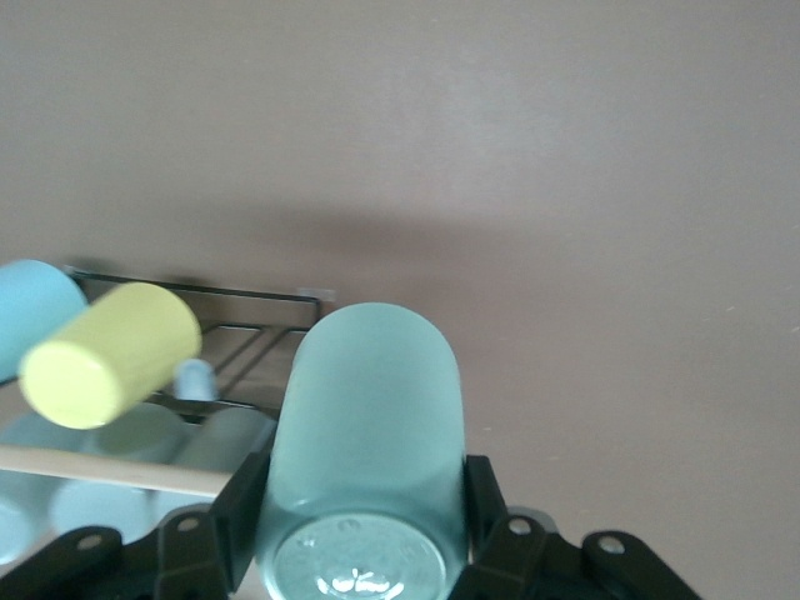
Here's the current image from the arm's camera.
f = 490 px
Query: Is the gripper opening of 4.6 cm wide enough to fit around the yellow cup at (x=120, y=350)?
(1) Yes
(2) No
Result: 2
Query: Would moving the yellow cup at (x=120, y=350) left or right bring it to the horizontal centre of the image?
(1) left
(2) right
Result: 2
